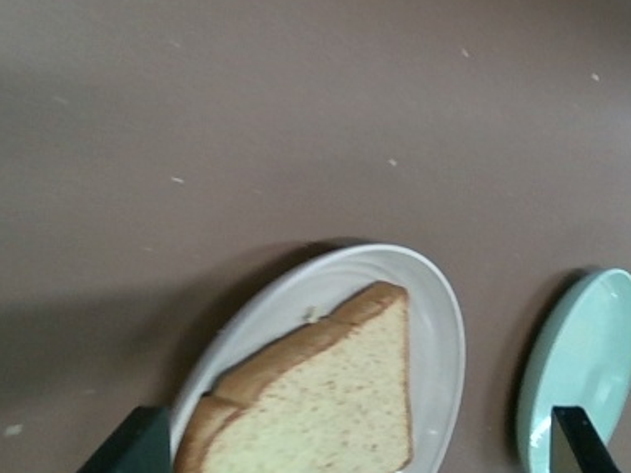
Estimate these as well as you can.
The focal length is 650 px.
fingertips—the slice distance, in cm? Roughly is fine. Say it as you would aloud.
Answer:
fifteen centimetres
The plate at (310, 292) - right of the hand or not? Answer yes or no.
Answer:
no
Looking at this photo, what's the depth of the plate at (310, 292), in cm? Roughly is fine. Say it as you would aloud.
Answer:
thirty centimetres
